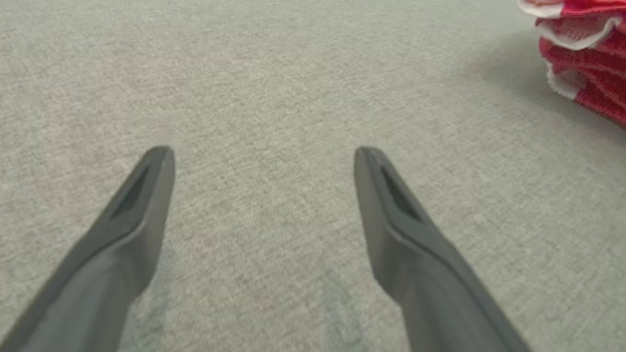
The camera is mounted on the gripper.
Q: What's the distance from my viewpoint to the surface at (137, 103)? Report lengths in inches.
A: Around 6.5 in
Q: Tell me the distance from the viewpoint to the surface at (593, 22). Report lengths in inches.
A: Around 8.9 in
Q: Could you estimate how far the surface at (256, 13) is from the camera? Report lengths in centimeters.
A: Around 26.9 cm
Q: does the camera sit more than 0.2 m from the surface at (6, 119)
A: No
